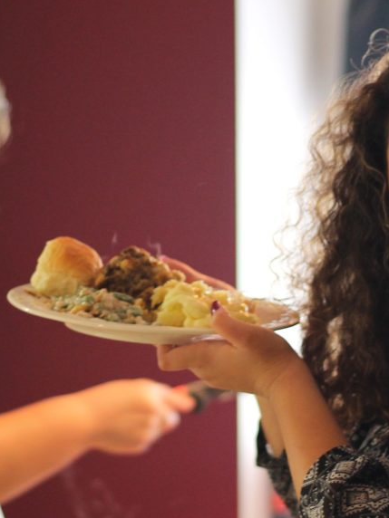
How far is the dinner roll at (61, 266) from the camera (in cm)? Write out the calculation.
Edges: (35, 266), (102, 266)
Physical span ≈ 6.5 cm
Apparent span = 102 − 35 = 67 px
Focal length ≈ 1920 px
Distance from the camera = focal length × physical span / apparent span = 1920 × 6.5 / 67 = 186.3 cm
